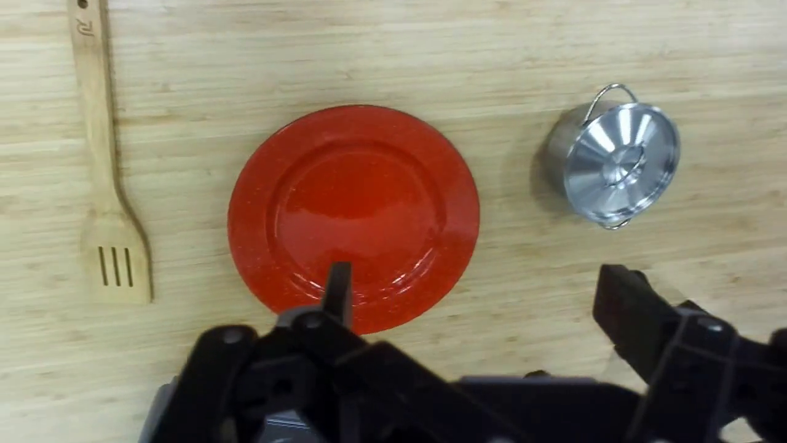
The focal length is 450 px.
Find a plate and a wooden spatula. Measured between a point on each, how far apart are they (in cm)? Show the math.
Plate: at (356, 194), depth ~ 46.5 cm
Wooden spatula: at (115, 259), depth ~ 45.3 cm
Gap in the image plane ~ 25.0 cm
Depth gap = 46.5 - 45.3 = 1.2 cm
Straight-line distance = sqrt(gap in the image plane**2 + depth gap**2) = sqrt(25.0**2 + 1.2**2) = 25.0 cm
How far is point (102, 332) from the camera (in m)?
0.49
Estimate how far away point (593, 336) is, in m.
0.61
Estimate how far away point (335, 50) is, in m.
0.41
